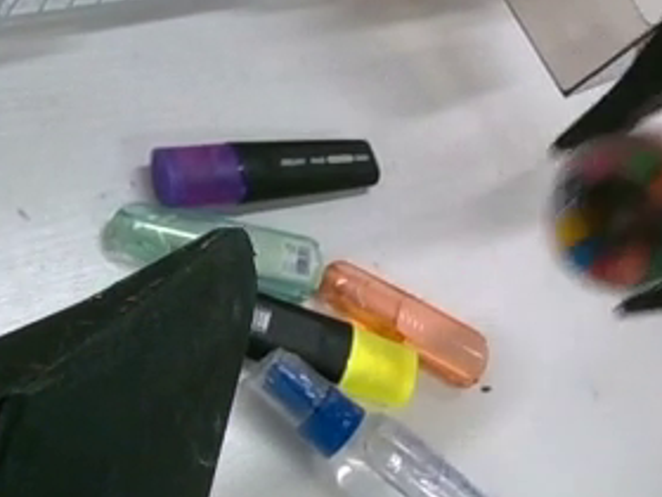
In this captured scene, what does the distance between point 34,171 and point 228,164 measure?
0.07 m

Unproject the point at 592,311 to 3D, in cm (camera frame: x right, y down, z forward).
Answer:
(13.9, 3.4, 48.4)

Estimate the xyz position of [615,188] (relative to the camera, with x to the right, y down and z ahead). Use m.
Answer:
(0.076, -0.016, 0.239)

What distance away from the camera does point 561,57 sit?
408 mm

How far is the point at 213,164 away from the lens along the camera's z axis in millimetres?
389

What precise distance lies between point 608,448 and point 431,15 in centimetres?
25.3

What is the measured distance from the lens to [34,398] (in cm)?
9.2

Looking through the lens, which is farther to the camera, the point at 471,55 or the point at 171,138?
the point at 471,55

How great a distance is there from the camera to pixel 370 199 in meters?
0.44

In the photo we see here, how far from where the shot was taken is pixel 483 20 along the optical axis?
1.766 ft

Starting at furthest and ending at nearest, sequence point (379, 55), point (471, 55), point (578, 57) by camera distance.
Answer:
point (471, 55) > point (379, 55) > point (578, 57)

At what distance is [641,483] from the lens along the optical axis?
45.2cm

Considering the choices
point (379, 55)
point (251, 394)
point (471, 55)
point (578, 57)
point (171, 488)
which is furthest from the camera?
point (471, 55)

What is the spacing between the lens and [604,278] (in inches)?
9.79

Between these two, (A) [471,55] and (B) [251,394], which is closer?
(B) [251,394]

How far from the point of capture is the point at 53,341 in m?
0.11

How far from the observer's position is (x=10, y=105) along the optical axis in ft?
1.24

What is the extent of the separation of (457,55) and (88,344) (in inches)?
17.20

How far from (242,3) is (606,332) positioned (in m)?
0.25

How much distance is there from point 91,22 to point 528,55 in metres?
0.26

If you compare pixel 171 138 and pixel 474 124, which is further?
pixel 474 124

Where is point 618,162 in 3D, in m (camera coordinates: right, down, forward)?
(0.077, -0.023, 0.239)

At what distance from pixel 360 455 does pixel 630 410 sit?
176 millimetres
